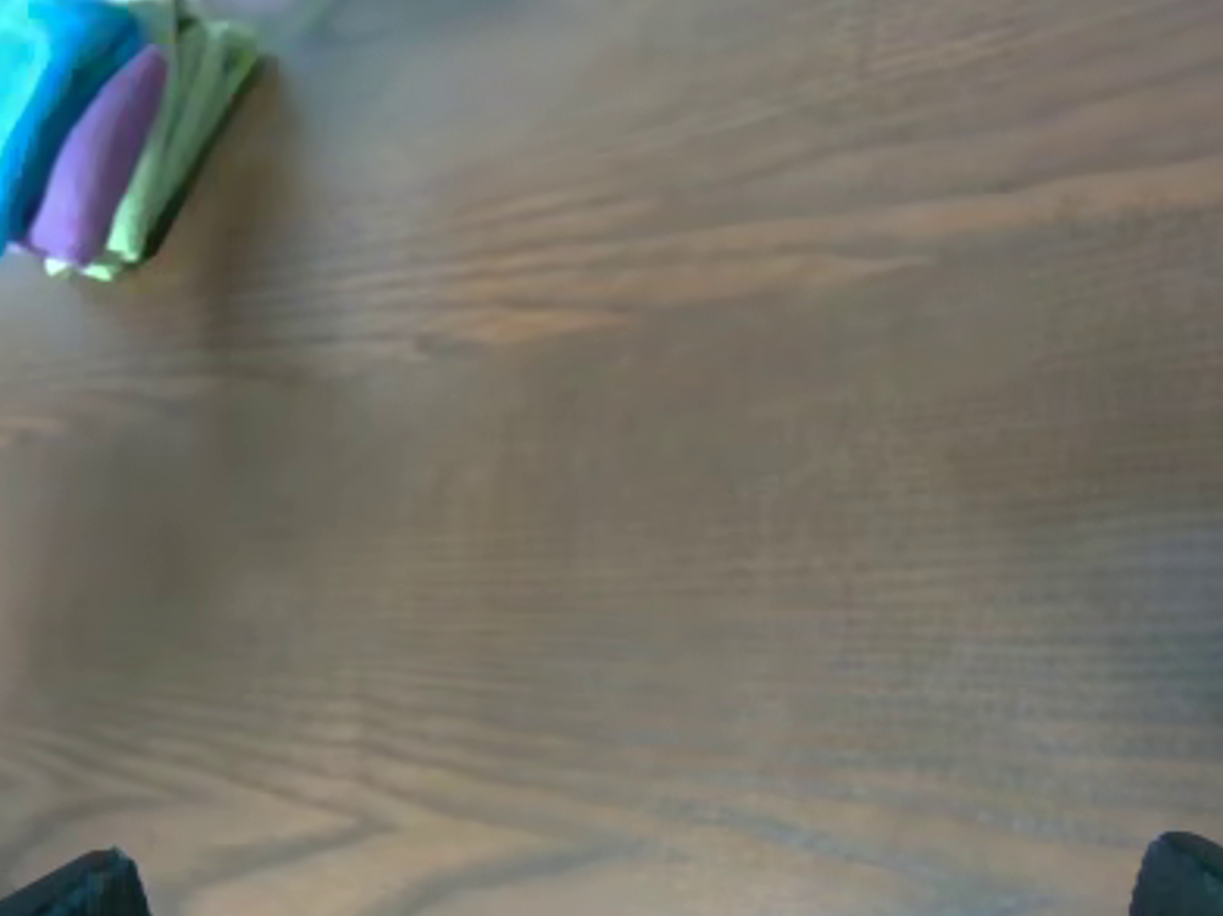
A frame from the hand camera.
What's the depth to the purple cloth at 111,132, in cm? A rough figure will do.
54 cm

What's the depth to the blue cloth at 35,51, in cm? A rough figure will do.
53 cm

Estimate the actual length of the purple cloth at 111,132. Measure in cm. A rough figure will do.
12 cm

